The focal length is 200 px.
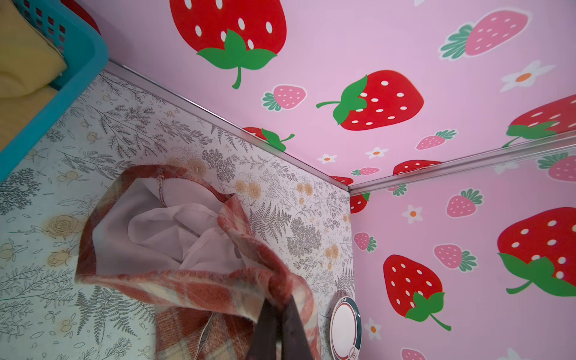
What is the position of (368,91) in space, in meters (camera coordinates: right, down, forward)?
(0.181, -0.185, 0.407)

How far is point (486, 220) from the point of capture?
558mm

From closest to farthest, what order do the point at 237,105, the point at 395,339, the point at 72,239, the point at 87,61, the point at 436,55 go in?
the point at 87,61 < the point at 72,239 < the point at 436,55 < the point at 237,105 < the point at 395,339

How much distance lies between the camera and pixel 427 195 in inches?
26.72

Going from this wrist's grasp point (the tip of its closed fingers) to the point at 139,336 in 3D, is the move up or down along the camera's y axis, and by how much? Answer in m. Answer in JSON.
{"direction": "down", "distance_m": 0.159}

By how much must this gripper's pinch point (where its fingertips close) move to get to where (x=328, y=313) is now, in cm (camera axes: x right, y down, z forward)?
(14.6, 29.7, 50.7)

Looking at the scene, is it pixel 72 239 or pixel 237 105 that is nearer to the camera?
pixel 72 239

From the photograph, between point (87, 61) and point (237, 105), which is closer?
point (87, 61)

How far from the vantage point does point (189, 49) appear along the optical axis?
0.343 metres

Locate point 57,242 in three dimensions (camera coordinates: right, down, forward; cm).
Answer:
(-29.8, 6.6, 26.8)

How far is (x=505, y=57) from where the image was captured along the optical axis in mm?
327

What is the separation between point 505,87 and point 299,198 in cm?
47.8

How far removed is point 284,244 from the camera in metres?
0.536

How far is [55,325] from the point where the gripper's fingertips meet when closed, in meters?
0.344

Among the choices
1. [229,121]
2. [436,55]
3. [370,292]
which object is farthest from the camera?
[370,292]

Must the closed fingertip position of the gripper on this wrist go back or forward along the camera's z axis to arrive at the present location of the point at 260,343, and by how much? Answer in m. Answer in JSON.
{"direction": "back", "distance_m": 0.029}

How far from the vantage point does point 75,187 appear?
0.290 meters

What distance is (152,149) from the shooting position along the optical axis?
0.367m

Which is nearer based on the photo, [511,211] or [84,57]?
[84,57]

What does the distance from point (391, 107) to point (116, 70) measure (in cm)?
54.3

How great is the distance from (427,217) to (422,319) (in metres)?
0.294

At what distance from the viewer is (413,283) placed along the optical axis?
2.119ft

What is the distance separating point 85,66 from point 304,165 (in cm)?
54.4

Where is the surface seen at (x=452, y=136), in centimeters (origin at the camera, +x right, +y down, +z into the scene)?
(45.0, -12.7, 52.2)

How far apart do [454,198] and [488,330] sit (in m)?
0.326

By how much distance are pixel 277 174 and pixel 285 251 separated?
0.196 m

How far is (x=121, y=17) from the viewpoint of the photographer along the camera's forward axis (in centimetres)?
30.2
